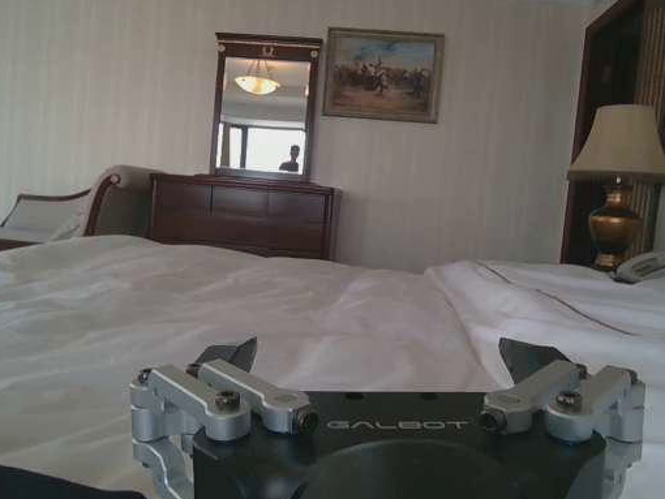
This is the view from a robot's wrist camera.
As for point (638, 185) and point (563, 44), the farther away is point (563, 44).
From point (204, 91) to point (365, 319) it is 3.15 m.
The image puts point (271, 181) at a depth of 3.13 m.
Point (563, 44) and point (31, 120) sit about 3.77 m from each other.
Relative to the camera, point (365, 319) sits at a depth of 0.85 m.
Looking through the camera, point (31, 120) is about 3.73 m away.
In this image, the depth of point (245, 28) is roughly 3.51 m.
The depth of point (204, 91) is 3.58 m.
